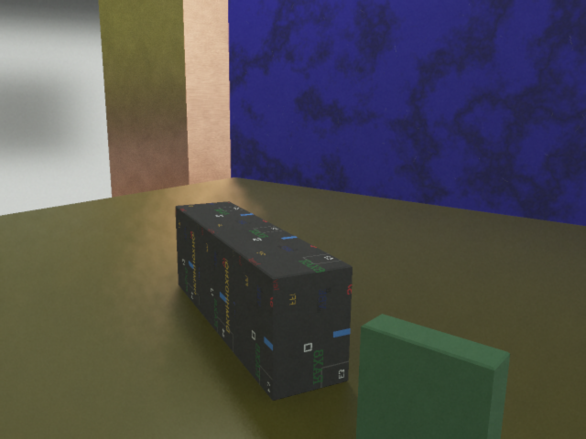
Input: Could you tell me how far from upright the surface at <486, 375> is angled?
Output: 0 degrees.
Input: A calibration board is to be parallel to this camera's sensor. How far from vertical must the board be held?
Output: 13 degrees.
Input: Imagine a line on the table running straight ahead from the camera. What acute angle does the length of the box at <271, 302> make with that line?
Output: 27 degrees.
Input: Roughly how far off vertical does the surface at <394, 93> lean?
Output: 0 degrees.
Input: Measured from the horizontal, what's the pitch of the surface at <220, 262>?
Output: 90 degrees.
